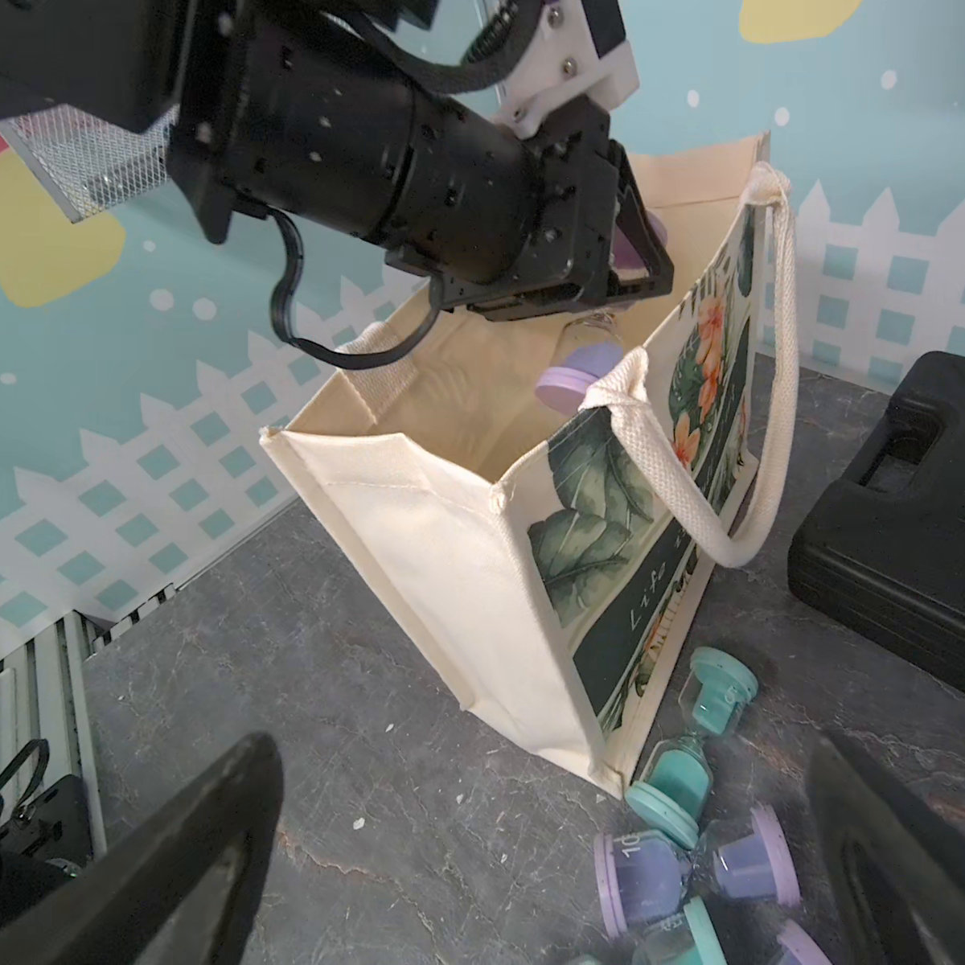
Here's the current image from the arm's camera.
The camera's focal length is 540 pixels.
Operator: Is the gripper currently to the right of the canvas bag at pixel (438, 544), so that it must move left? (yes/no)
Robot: Yes
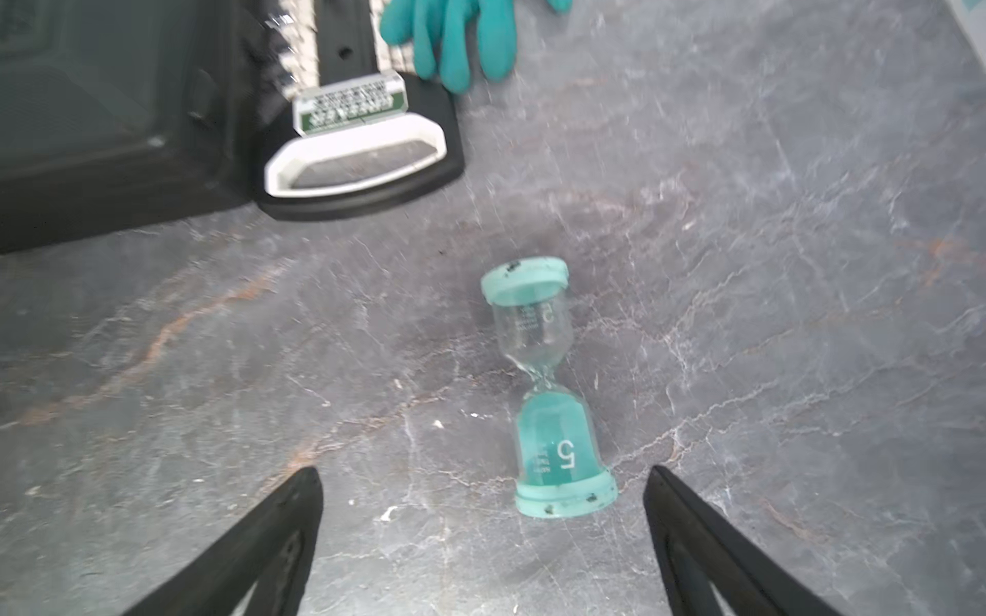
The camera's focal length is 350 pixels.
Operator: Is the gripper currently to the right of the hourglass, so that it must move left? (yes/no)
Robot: No
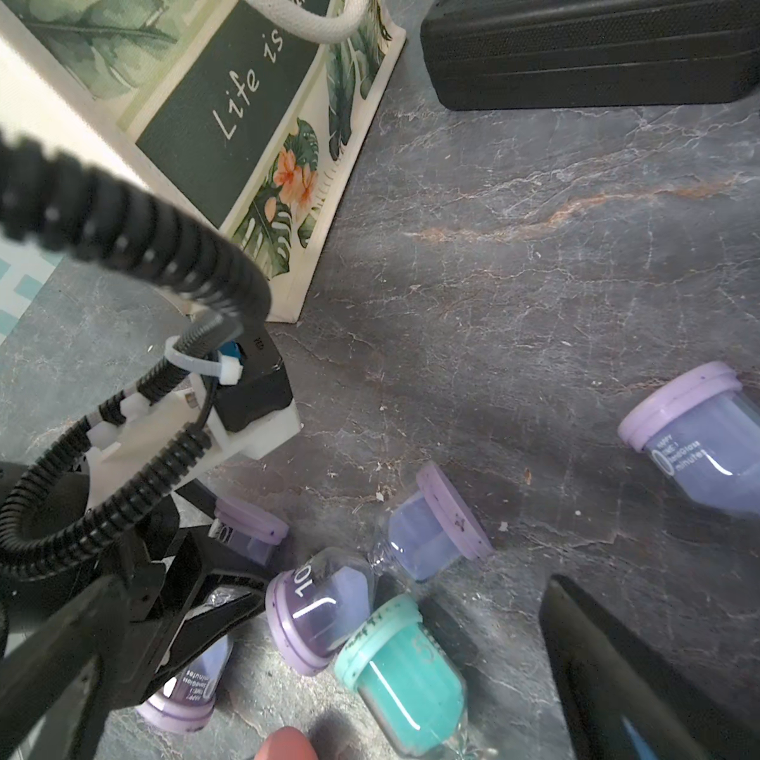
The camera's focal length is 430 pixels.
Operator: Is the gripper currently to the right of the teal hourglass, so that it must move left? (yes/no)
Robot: No
